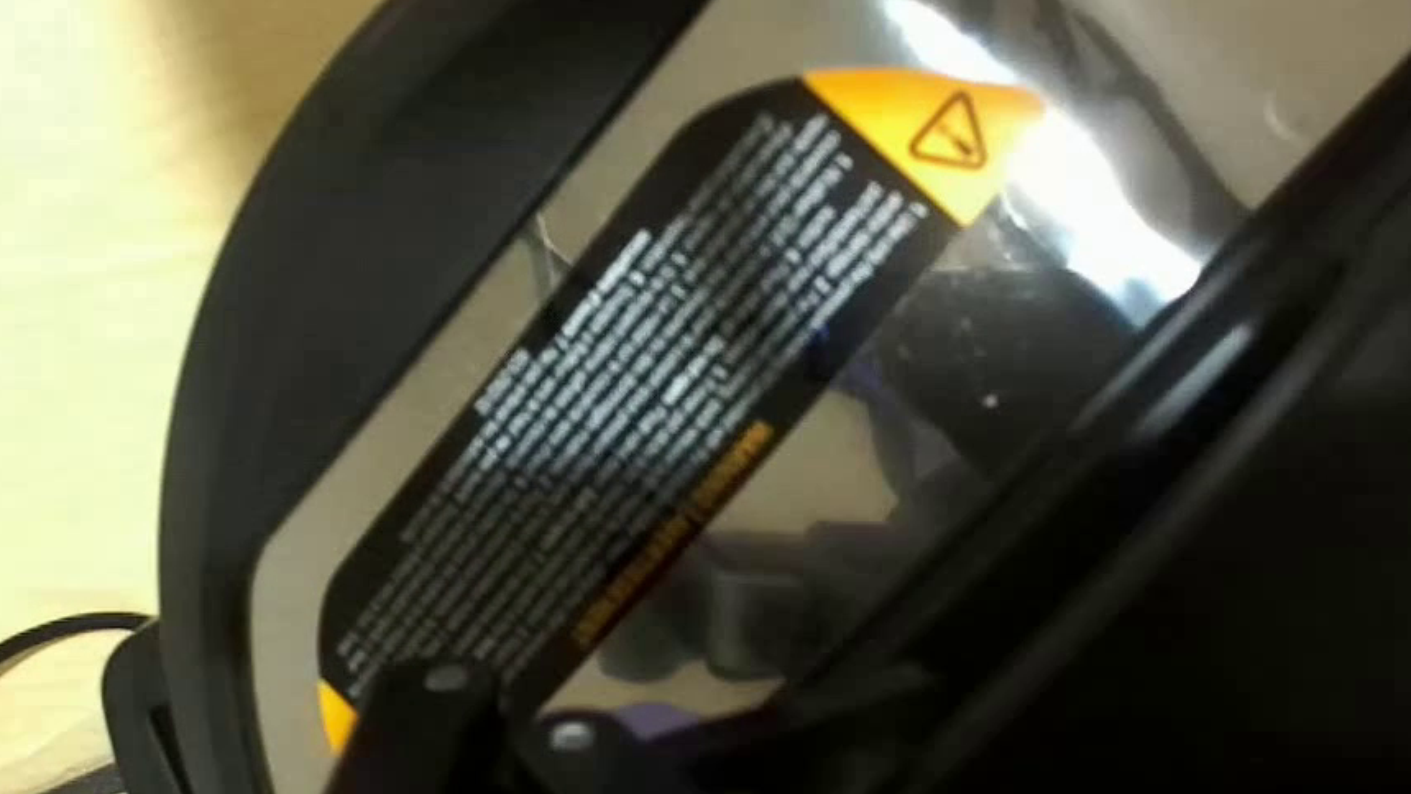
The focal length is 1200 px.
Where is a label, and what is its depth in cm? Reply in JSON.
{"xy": [810, 191], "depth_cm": 14.5}
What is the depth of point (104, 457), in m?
0.483
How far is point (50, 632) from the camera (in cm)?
50.7
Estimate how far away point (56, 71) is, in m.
0.444
